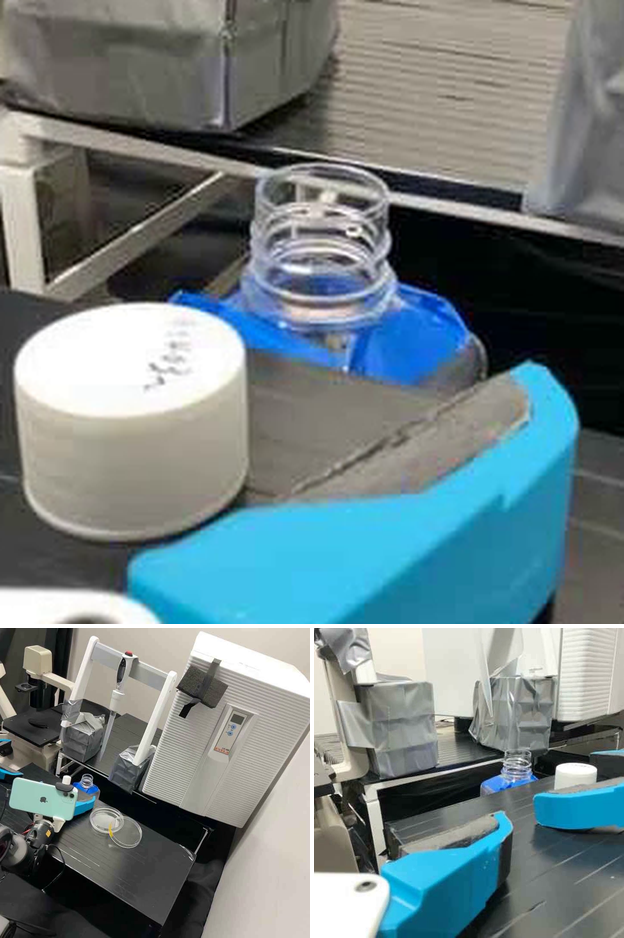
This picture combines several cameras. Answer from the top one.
[INFO] camera-to-bottle at column 322, row 260 distance: 0.256 m.
[INFO] gripper opening for the cap at column 133, row 415: 0.039 m.
[INFO] the cap at column 133, row 415 z-depth: 0.163 m.
